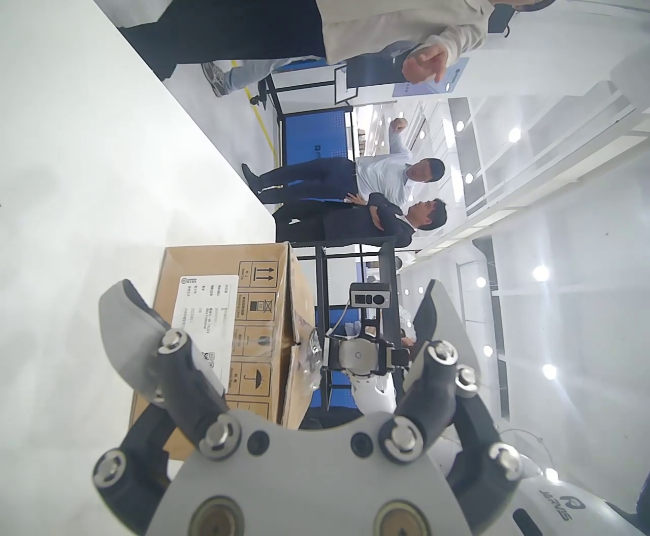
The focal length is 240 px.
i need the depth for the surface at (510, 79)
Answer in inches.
117.3
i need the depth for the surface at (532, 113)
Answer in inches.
149.9
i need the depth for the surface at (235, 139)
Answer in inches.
80.2
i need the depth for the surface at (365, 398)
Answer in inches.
19.1
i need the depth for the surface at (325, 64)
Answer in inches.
106.2
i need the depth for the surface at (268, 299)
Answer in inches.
10.9
